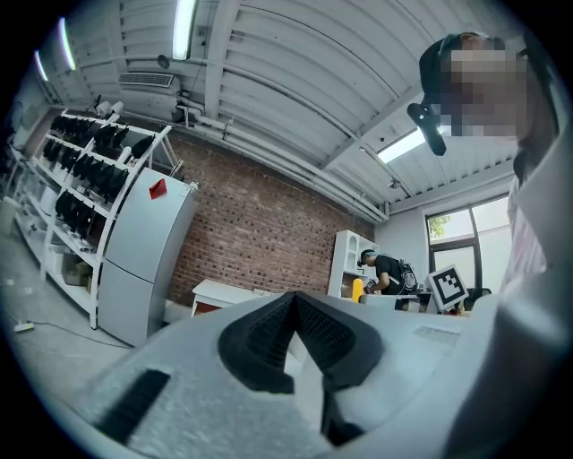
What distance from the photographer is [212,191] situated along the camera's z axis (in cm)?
166.8

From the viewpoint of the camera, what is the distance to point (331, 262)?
223.0cm

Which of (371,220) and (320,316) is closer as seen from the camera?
(320,316)

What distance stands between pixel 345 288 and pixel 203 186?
274.1 centimetres

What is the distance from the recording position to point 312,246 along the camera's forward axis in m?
2.139

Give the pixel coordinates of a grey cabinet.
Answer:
[143,260]

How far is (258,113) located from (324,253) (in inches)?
94.42

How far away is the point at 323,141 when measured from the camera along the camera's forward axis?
6.015 feet

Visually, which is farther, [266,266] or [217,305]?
[266,266]

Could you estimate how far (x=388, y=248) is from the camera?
2.544m

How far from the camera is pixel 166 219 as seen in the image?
2.853 feet

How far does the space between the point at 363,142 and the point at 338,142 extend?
388 millimetres

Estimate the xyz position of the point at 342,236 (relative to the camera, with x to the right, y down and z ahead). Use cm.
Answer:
(88.6, 17.2, 216.7)

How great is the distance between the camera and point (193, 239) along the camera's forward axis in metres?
1.451

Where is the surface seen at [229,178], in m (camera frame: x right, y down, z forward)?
(-0.858, -0.679, 1.805)

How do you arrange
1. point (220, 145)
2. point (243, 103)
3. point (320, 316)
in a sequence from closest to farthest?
1. point (320, 316)
2. point (243, 103)
3. point (220, 145)

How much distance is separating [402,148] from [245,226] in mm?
2218

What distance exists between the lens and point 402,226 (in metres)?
2.382
